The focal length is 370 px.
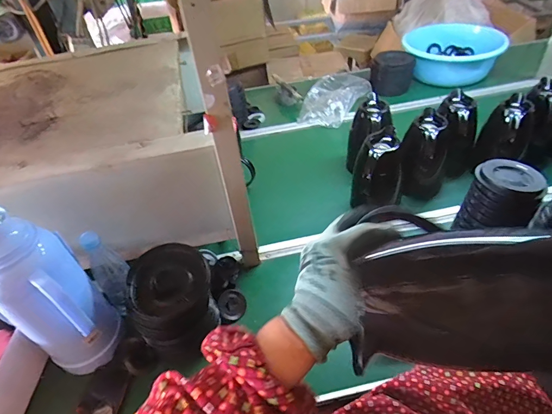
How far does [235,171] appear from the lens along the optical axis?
68.7 cm

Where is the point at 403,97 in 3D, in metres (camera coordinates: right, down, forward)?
(0.523, -0.449, 1.517)

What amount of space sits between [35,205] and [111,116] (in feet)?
0.768

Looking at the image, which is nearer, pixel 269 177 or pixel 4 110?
pixel 4 110

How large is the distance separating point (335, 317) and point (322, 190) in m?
0.855

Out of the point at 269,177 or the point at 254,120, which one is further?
the point at 254,120

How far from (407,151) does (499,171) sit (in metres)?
0.226

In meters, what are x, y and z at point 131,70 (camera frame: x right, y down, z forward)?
(-0.366, -0.345, 0.934)

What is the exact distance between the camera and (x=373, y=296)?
0.319 m

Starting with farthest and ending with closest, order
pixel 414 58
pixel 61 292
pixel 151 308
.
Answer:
pixel 414 58 → pixel 151 308 → pixel 61 292

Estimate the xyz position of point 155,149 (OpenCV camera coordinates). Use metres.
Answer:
(-0.223, -0.106, 0.686)

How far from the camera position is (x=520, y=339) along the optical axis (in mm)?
309

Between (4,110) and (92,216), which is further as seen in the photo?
(4,110)

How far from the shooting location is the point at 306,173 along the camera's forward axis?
1.194 metres

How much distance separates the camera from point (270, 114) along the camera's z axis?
4.830ft

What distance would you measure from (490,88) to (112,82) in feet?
4.530

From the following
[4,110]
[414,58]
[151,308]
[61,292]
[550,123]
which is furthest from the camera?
[414,58]

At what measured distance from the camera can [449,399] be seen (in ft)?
1.547

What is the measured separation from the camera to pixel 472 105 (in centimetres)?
97.9

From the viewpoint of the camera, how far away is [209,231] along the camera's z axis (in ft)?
2.741

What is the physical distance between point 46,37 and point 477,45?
169.0 centimetres

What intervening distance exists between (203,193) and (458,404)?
21.43 inches

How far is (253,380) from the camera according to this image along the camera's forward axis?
0.292 metres
